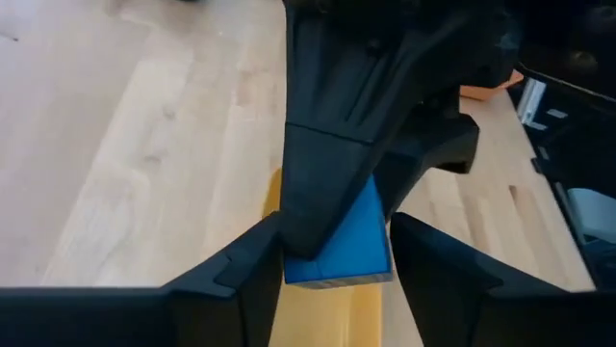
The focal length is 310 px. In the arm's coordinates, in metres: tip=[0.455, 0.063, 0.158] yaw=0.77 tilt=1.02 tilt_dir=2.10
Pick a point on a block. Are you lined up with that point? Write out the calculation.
Block: at (339, 241)
Where the gripper would land if it went straight down: (339, 231)
Error right in the picture ≈ -0.006 m
Error up in the picture ≈ -0.010 m
Picture right, in the arm's axes = (cos(yaw), sin(yaw)) = (cos(0.77), sin(0.77)) = (0.718, 0.696)
Picture up, in the arm's axes = (-sin(yaw), cos(yaw)) = (-0.696, 0.718)
Move = error right * picture right + error up * picture up = -0.006 * (0.718, 0.696) + (-0.010) * (-0.696, 0.718) = (0.003, -0.011) m
New position = tip + move = (0.455, 0.063) + (0.003, -0.011) = (0.458, 0.052) m
Length of the move = sqrt(0.003^2 + (-0.011)^2) = 0.011 m
Lined up (within 0.02 m)? 0.011 < 0.02, so yes
